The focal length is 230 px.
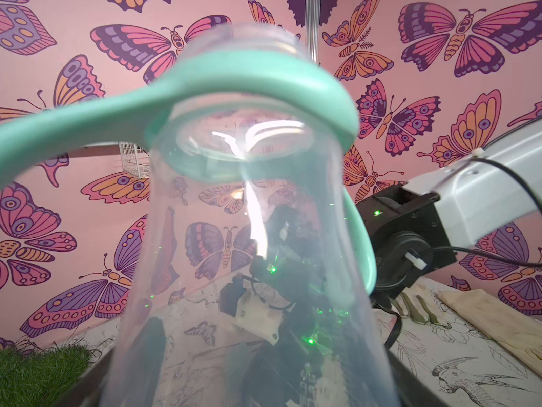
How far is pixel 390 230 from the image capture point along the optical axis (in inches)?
8.29

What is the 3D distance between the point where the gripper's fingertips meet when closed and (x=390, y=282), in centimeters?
15.5

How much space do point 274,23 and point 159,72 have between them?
1.438 feet

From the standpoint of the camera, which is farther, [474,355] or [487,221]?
[474,355]

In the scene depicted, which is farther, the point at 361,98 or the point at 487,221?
the point at 361,98

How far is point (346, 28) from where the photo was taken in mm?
757

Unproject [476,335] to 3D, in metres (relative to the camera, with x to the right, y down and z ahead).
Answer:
(0.417, 0.253, 0.511)

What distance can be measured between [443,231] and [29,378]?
1.952 ft

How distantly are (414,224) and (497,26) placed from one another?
61.5cm

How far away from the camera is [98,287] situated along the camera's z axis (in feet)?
1.672

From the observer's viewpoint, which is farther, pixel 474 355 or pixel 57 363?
pixel 474 355

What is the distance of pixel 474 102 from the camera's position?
58.3cm

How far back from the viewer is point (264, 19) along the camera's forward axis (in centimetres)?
71.7

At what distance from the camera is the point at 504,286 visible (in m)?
0.622

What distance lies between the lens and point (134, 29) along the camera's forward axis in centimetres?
47.9

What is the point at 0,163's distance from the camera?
0.038m

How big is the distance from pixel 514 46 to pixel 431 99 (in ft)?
0.510

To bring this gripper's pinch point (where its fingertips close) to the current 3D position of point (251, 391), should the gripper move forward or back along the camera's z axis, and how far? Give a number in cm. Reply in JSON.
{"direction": "back", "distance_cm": 3.5}

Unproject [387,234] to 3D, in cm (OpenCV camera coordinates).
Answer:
(10.2, 2.6, 21.1)

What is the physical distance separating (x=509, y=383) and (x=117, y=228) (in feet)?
2.637

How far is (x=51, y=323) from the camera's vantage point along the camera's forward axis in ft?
1.496

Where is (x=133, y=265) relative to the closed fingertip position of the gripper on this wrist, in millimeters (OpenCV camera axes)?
(-345, 100, 461)

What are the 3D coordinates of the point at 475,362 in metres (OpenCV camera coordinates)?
(0.368, 0.270, 0.454)

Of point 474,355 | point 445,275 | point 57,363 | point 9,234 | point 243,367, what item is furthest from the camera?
point 445,275

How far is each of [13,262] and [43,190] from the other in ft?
0.462

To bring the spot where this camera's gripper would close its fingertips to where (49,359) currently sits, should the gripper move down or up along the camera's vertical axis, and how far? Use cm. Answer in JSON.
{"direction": "down", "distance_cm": 20.2}

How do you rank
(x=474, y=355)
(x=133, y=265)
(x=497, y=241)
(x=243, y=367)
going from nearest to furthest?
1. (x=243, y=367)
2. (x=474, y=355)
3. (x=133, y=265)
4. (x=497, y=241)
